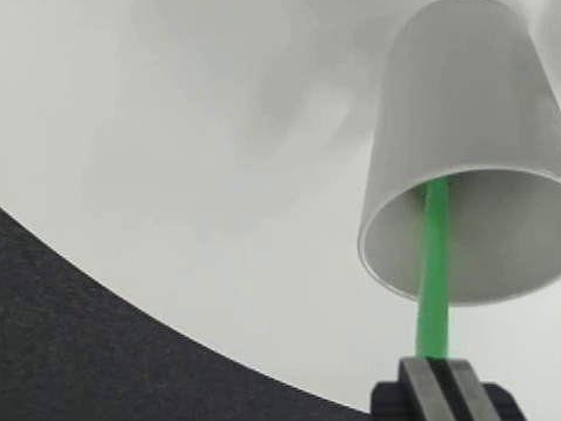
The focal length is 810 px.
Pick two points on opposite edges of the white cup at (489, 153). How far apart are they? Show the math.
True size ≈ 12.2 cm
Opposite edges: (466, 303), (512, 10)
Size in pixels = √((512 - 466)² + (303 - 10)²) = 297 px
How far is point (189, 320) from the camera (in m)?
0.57
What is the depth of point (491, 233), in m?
0.35
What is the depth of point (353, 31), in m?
0.35
